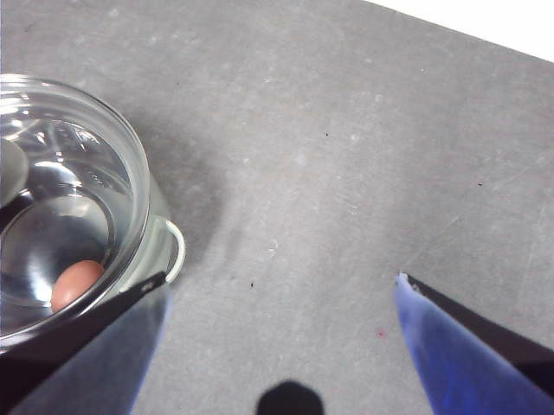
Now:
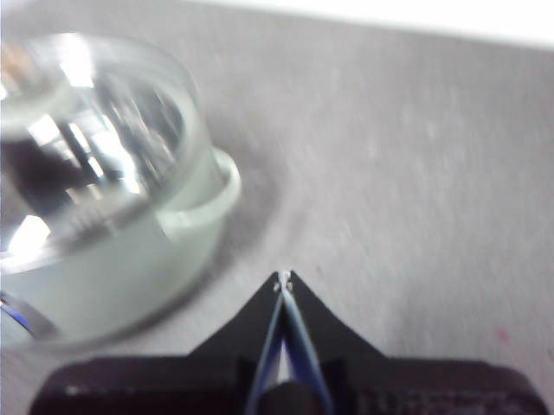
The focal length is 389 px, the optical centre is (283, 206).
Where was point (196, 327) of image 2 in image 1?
hidden
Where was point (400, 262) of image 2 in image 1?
[315, 276]
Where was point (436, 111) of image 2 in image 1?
[360, 120]
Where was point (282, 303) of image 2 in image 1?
on the gripper
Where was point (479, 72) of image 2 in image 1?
[404, 73]
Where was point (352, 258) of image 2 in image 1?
[279, 274]
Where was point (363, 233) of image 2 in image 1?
[289, 249]
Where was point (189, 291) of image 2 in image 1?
hidden
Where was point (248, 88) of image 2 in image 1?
[187, 82]
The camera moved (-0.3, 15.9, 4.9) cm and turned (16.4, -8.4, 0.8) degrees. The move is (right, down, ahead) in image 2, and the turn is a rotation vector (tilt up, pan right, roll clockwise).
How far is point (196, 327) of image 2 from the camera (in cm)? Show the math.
Same point in image 1: hidden, so can't triangulate
Estimated depth ≈ 33.3 cm
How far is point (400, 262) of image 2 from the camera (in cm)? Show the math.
Same point in image 1: (315, 276)
Lens distortion: small
Corrected for the turn = (315, 276) rotated by (-16.4, 8.4, -0.8) degrees = (382, 404)
Shift in y = 404 − 262 = 142 px
Pixels from centre = 404 − 206 = 198 px
Depth = (focal length × move down − pixels from centre × move ahead) / shift = (389 × 15.9 − 198 × 4.9) / 142 = (6185.1 − 970.2) / 142 = 5214.9 / 142 = 36.7 cm
